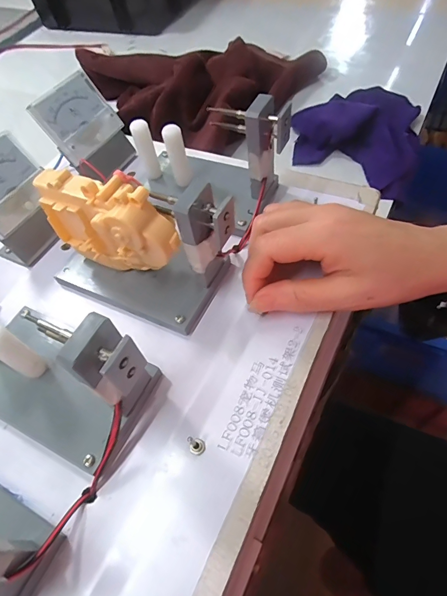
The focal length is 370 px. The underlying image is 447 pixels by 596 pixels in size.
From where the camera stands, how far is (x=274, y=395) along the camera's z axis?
0.741 ft

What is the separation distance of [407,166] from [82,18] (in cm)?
70.5

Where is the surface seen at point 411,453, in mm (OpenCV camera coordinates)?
(218, 181, 433)

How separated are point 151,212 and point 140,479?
154mm

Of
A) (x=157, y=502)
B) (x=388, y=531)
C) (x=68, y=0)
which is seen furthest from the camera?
(x=68, y=0)

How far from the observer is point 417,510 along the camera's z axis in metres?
0.411

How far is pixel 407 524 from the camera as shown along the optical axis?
411 mm

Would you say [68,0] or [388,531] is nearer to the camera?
[388,531]

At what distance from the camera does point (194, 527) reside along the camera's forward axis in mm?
191

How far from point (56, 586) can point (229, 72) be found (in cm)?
56.1

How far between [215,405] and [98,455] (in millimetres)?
71

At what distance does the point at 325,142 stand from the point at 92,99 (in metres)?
0.263

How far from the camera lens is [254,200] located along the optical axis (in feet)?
1.007

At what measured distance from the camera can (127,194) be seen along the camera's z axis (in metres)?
0.217

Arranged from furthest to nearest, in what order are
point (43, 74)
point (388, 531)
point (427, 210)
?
1. point (427, 210)
2. point (43, 74)
3. point (388, 531)

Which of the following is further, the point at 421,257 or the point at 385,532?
the point at 385,532

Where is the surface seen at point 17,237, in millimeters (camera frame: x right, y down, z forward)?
(-165, -48, 300)

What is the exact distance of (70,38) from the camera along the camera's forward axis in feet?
2.495

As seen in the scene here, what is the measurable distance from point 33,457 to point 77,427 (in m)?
0.037

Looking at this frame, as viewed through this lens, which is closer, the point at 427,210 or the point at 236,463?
the point at 236,463

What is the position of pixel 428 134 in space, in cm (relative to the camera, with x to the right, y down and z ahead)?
(75.5, -60.2, 137.4)

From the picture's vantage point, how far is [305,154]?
17.99 inches

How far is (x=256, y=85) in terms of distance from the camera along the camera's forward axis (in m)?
0.486
